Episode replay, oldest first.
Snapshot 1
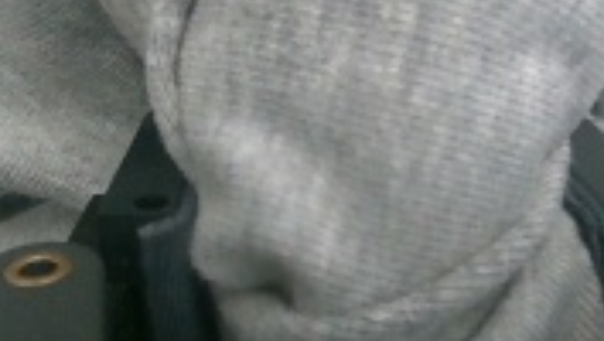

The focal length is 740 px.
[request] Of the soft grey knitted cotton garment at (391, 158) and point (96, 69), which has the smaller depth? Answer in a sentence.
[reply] Of the soft grey knitted cotton garment at (391, 158) and point (96, 69), the lower depth value goes to the soft grey knitted cotton garment at (391, 158).
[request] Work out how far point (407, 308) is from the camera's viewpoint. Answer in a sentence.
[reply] The range from the camera to point (407, 308) is 72 millimeters.
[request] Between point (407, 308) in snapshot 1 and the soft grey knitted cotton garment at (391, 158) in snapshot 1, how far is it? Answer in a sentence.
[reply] The straight-line distance between the soft grey knitted cotton garment at (391, 158) in snapshot 1 and point (407, 308) in snapshot 1 is 15 millimeters.
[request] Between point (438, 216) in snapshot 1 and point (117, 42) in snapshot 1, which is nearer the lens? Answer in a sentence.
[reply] Comparing point (117, 42) in snapshot 1 with point (438, 216) in snapshot 1, the nearer to the camera is point (438, 216) in snapshot 1.
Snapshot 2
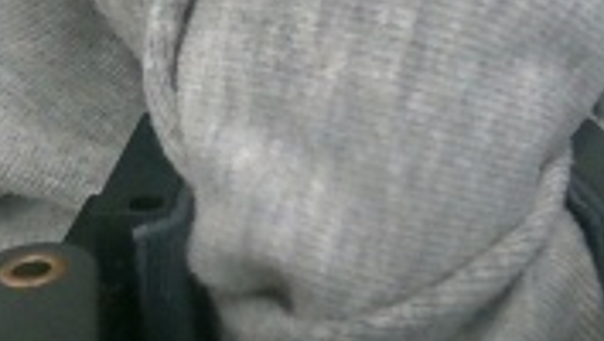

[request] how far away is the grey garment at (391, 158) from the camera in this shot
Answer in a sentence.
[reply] The grey garment at (391, 158) lies at roughly 73 millimeters from the camera.
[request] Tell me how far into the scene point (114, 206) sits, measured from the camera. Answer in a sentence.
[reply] The distance from the camera to point (114, 206) is 85 millimeters.
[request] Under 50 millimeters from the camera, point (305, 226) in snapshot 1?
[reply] Nope.
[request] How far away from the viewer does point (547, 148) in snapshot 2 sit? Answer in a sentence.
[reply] Point (547, 148) in snapshot 2 is at a depth of 79 millimeters.
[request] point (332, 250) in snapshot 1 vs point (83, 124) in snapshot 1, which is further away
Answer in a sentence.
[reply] Looking at point (332, 250) in snapshot 1 and point (83, 124) in snapshot 1, the one further back is point (83, 124) in snapshot 1.
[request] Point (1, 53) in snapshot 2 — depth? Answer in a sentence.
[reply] The range from the camera to point (1, 53) in snapshot 2 is 103 millimeters.
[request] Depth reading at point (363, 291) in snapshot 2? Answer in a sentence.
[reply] From the look of it, point (363, 291) in snapshot 2 is 73 millimeters from the camera.
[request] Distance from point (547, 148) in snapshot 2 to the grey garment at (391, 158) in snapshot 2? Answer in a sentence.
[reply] A straight line from the grey garment at (391, 158) in snapshot 2 to point (547, 148) in snapshot 2 would be 19 millimeters long.
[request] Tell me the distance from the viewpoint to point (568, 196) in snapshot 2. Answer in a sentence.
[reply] Point (568, 196) in snapshot 2 is at a depth of 90 millimeters.
